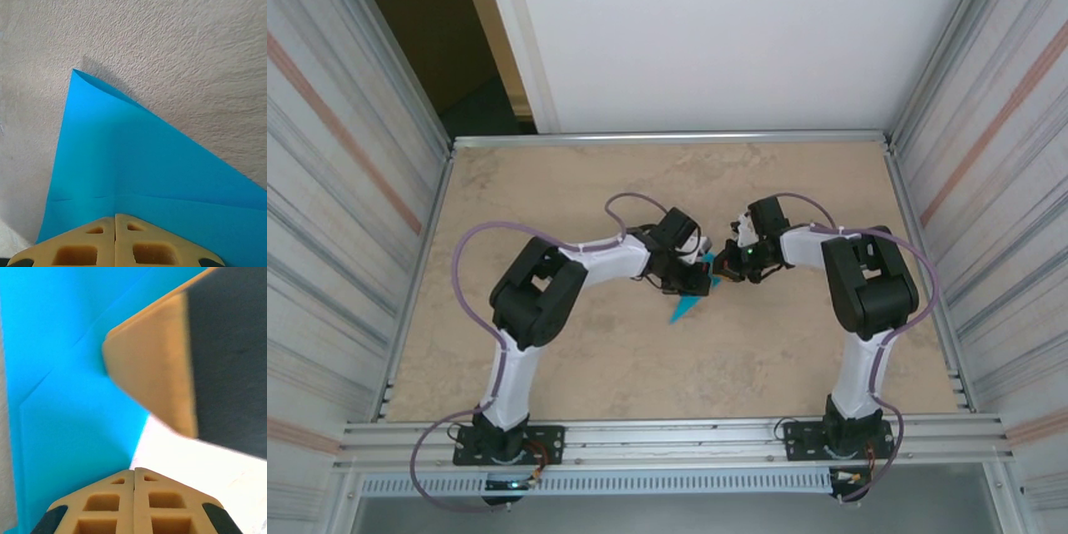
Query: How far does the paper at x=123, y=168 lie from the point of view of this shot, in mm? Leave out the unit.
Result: 83
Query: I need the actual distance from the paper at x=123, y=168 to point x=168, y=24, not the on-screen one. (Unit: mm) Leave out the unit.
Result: 43
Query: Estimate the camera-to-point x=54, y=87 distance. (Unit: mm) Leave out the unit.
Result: 97
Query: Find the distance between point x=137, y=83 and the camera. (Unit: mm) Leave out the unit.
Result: 73
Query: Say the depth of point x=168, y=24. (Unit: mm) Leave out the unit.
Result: 63
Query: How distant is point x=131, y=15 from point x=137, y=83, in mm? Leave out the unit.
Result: 18
